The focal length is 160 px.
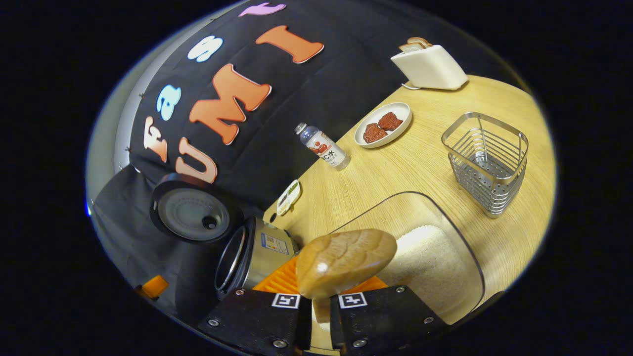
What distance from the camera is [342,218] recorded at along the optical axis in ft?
1.121

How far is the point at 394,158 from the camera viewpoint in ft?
1.063

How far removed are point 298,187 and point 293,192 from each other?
0.038m

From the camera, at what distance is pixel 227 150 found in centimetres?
66.2

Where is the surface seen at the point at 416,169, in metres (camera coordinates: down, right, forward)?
(-0.025, 0.186, 0.257)

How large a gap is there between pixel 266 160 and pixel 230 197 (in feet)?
1.404

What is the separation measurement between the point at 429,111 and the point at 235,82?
0.705m

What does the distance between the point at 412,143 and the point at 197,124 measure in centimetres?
85.4

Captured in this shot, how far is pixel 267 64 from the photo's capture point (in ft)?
1.458

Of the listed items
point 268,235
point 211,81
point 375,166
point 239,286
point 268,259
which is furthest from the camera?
point 211,81

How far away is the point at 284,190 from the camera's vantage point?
0.834 m

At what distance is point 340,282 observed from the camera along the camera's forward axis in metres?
0.062

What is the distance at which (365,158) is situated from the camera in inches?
16.42

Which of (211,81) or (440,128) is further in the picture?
(211,81)

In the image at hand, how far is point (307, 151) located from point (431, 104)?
548 mm

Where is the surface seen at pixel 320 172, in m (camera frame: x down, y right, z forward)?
(-0.038, 0.010, 0.609)

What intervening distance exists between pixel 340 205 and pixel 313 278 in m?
0.320

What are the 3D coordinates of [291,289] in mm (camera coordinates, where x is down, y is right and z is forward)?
(78, -16, 78)

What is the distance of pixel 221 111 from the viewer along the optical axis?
1.764 feet

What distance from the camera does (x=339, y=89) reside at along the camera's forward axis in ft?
1.762

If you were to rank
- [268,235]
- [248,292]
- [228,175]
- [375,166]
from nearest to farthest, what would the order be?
[248,292], [268,235], [375,166], [228,175]

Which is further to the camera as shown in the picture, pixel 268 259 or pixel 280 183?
pixel 280 183
